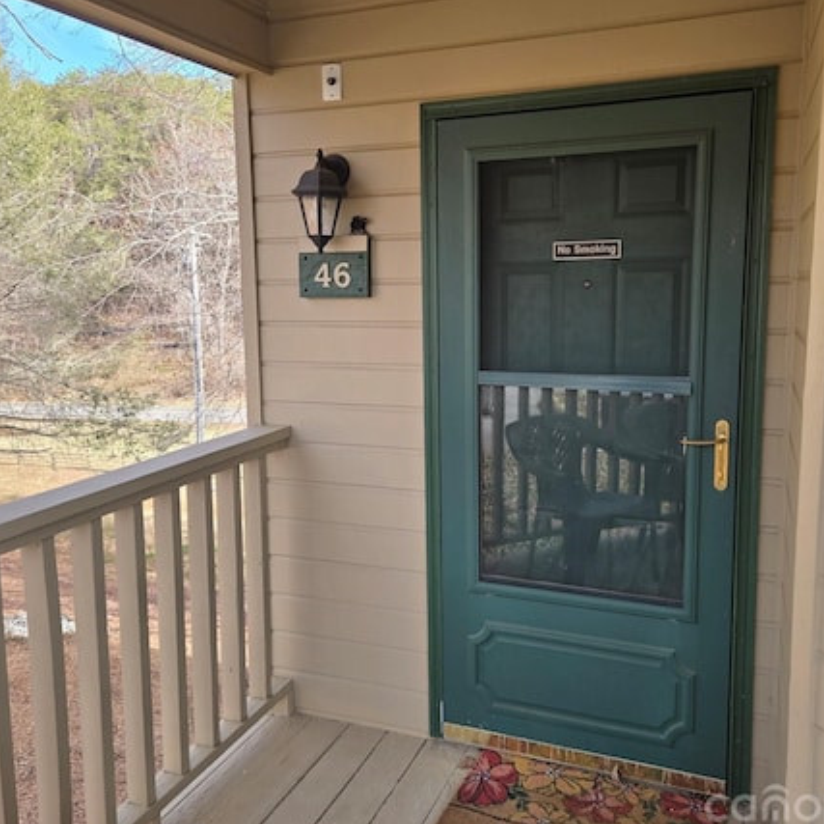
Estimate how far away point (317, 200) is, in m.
2.350
